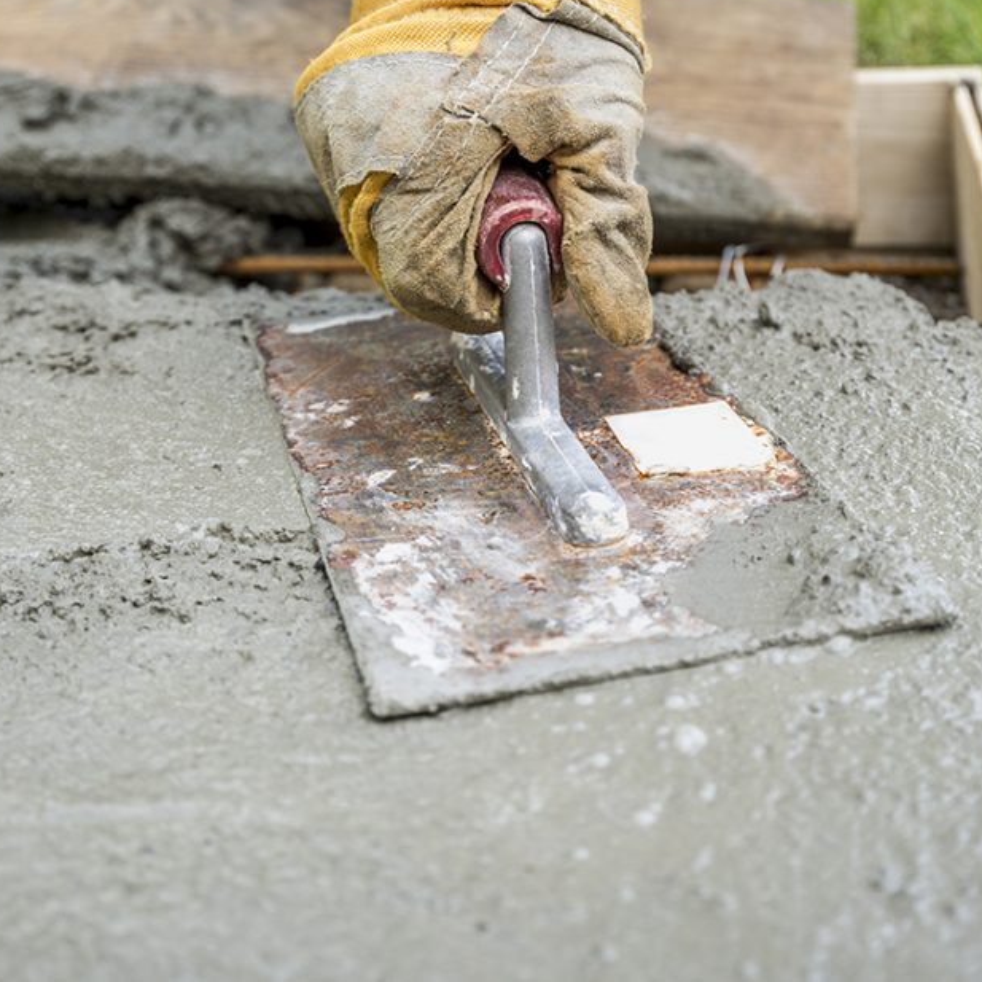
The breadth of the trowel at (545, 497) is about 16.4 centimetres.
The vector from the yellow work glove at (487, 61) to the trowel at (545, 497) has a length of 14.7 centimetres.
